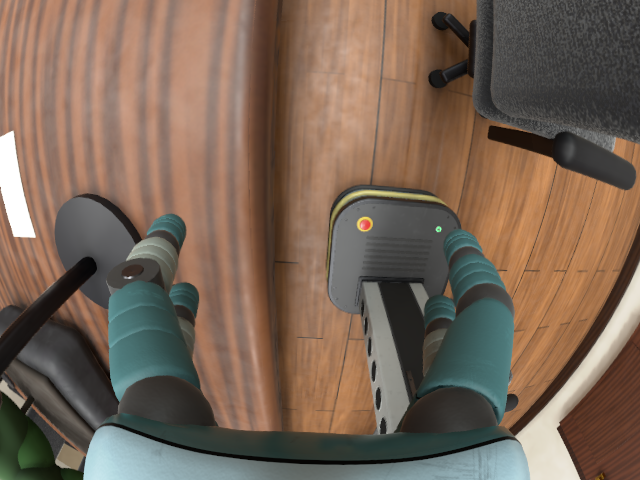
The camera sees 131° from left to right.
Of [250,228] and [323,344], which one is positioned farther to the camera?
[323,344]

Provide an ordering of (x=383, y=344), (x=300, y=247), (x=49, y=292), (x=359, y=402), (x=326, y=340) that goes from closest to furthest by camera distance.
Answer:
(x=49, y=292), (x=383, y=344), (x=300, y=247), (x=326, y=340), (x=359, y=402)

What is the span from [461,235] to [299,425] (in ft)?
7.320

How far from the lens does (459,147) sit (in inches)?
37.56

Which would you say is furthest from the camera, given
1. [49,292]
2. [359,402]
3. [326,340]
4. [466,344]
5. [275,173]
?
[359,402]

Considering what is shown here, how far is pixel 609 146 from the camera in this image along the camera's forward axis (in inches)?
17.02

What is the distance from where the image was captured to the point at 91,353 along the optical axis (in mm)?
393

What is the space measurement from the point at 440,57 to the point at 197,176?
985 mm

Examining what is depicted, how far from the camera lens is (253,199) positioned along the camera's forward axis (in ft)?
0.935

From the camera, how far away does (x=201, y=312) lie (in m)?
0.345

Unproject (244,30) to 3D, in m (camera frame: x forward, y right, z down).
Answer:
(0.205, -0.070, -0.196)

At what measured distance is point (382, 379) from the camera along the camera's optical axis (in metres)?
0.555

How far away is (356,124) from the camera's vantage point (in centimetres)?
93.1

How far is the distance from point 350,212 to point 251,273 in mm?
540

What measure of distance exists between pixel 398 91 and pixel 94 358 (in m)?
1.159

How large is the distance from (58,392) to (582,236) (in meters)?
2.164

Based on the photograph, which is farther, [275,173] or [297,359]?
[297,359]

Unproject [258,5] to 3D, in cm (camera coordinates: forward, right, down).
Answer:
(19.6, -5.8, -22.2)

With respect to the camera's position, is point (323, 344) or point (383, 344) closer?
point (383, 344)

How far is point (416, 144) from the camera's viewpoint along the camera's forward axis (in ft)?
3.140

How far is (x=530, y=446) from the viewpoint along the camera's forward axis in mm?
1759

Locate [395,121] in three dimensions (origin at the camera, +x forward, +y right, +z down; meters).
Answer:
(0.923, 0.271, -0.426)

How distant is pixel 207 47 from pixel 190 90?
1.81 inches
